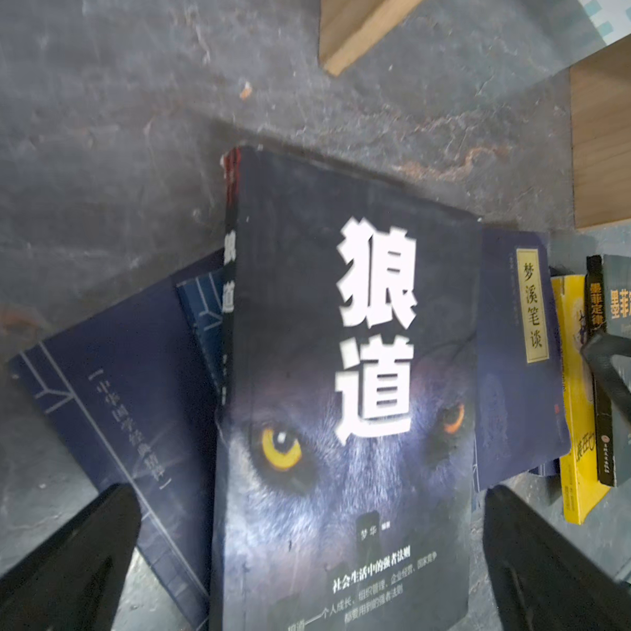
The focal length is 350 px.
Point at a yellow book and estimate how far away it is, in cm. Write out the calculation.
Location: (586, 491)
Edges: (568, 276), (588, 514)
Span in pixels = √((588 - 568)² + (514 - 276)²) = 239 px
True span ≈ 20.9 cm
Depth = focal length · true span / span in pixels = 350 · 20.9 / 239 = 30.6 cm
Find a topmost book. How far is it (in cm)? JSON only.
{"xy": [348, 424], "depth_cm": 15.6}
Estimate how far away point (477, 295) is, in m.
0.21
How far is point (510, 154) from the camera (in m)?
0.34
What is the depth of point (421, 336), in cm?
18.4
